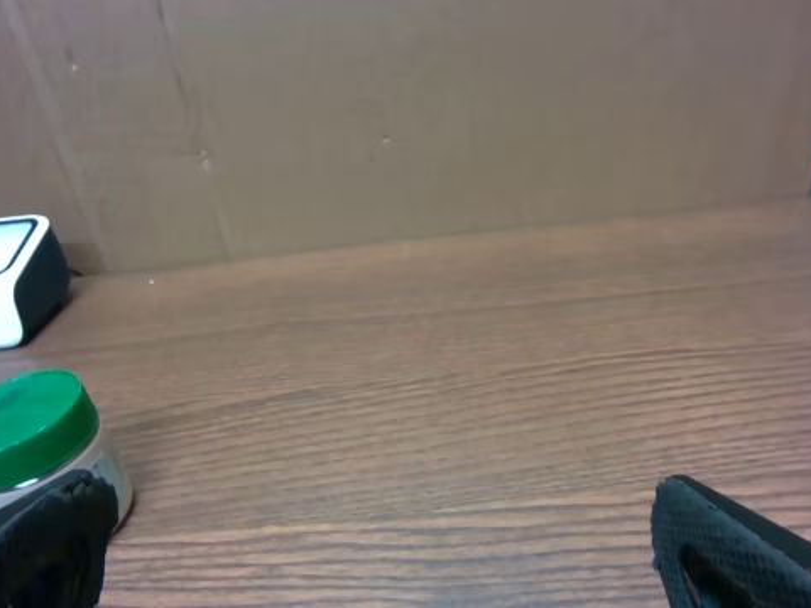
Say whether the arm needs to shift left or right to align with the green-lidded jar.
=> left
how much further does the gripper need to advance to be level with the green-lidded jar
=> 135 mm
